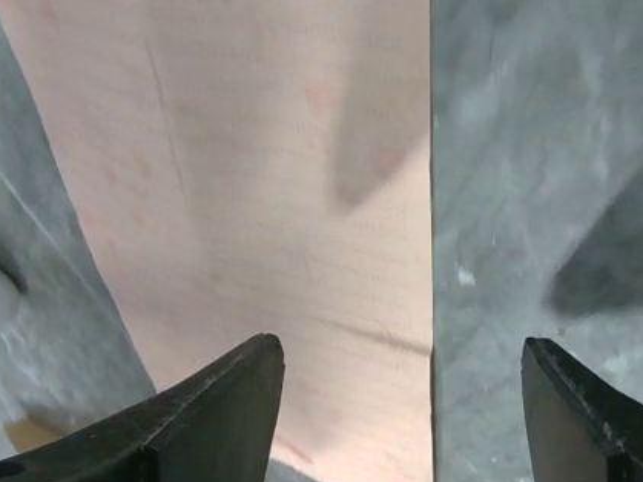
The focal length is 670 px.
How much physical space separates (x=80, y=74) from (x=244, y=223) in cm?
6.2

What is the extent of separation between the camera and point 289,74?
154mm

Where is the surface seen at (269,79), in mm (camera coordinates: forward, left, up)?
(159, 11, 37)

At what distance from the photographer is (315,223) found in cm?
18.0

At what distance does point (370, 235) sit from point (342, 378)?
0.221ft

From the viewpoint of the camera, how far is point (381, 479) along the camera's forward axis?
24.5cm

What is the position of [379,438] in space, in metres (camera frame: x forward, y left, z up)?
(0.228, -0.021, -0.068)

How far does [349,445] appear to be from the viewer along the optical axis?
9.62 inches

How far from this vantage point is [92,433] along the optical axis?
3.80 inches

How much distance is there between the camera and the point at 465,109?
0.132 meters

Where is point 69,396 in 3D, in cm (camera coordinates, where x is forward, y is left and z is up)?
(39.6, 13.9, -8.8)

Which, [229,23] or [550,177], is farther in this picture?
[229,23]

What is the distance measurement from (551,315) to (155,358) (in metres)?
0.192

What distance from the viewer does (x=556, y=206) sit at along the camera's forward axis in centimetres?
13.2

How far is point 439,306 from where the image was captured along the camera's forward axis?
0.559 ft

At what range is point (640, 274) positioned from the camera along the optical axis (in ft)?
0.422

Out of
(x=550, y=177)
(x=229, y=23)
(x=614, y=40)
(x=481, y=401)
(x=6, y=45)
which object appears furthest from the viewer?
(x=6, y=45)

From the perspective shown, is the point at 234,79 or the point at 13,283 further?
the point at 13,283

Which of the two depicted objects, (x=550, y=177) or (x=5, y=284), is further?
(x=5, y=284)

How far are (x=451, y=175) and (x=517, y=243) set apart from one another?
0.82 inches

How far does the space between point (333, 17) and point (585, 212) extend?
0.212 feet

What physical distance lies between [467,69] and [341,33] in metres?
0.028

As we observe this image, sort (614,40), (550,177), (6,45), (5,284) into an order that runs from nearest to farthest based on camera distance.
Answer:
1. (614,40)
2. (550,177)
3. (6,45)
4. (5,284)
